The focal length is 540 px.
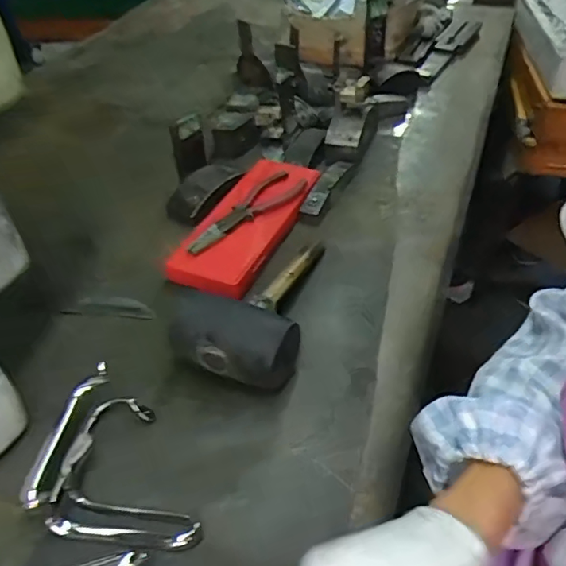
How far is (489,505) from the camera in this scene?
29.0 centimetres

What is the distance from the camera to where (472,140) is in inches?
35.06

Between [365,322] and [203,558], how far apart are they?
0.945ft

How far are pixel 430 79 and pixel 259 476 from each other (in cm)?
89.2

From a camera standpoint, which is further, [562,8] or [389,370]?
[562,8]

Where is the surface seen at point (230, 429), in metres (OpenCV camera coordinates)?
(-0.047, 0.133, 0.488)

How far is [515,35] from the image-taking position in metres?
1.374

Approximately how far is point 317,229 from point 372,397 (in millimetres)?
270

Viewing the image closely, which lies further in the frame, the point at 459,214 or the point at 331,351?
the point at 459,214

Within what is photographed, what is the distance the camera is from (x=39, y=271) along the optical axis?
627mm

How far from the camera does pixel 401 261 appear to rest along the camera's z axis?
0.660 metres

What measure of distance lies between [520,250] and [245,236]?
4.427 ft

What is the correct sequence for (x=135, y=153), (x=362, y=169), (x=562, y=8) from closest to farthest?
(x=362, y=169) < (x=135, y=153) < (x=562, y=8)

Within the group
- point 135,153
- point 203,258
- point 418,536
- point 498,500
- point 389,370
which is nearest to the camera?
point 418,536

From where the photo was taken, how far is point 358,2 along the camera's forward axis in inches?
48.84

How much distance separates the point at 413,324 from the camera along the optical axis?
58.7cm

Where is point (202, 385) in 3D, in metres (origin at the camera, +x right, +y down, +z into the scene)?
(-0.078, 0.098, 0.517)

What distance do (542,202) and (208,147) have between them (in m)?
1.366

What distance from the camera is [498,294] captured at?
167.8 cm

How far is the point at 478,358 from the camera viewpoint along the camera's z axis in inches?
61.23

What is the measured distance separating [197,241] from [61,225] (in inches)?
6.87

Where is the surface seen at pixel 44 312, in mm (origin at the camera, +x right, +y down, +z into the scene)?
(-261, 32, 587)

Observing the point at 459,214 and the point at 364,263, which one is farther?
the point at 459,214
